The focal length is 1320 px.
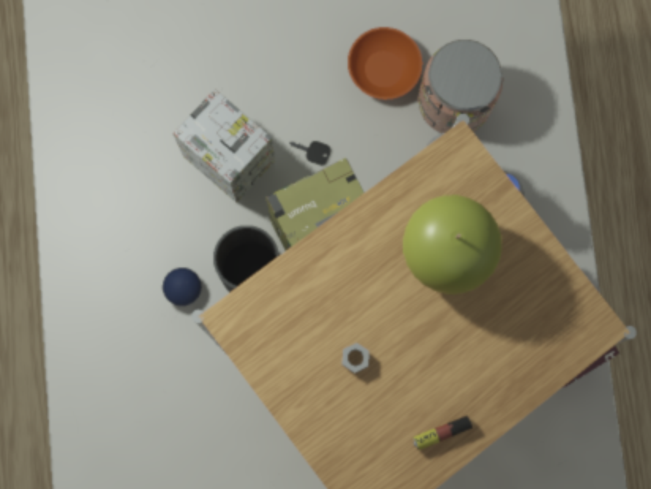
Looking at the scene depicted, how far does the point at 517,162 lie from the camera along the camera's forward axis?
4.971 feet

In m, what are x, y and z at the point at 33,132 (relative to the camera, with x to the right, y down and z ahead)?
(-0.328, -0.127, 1.515)

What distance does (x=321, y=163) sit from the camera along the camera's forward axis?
4.952 feet

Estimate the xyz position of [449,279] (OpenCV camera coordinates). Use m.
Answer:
(0.089, 0.025, 0.951)

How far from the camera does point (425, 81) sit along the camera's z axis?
4.681 ft

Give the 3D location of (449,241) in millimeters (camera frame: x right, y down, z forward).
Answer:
(89, -2, 943)

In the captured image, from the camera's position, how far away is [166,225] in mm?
1501

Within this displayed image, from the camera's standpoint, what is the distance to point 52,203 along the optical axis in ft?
4.93

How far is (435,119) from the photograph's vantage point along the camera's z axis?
1.47 m

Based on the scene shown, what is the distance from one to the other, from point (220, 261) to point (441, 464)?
526mm

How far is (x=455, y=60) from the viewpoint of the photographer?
141.1 cm

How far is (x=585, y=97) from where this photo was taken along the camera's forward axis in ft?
7.50

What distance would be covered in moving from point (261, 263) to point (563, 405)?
0.38 metres

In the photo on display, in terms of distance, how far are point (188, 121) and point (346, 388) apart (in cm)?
49.5

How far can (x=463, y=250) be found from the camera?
3.093ft
